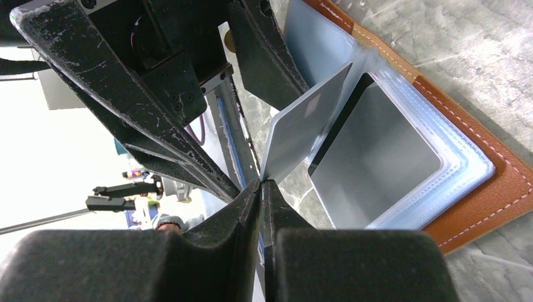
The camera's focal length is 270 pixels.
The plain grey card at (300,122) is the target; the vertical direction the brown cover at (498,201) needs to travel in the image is up.
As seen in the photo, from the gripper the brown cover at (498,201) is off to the right.
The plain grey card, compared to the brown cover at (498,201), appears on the left side in the image.
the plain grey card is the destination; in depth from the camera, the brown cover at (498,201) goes farther
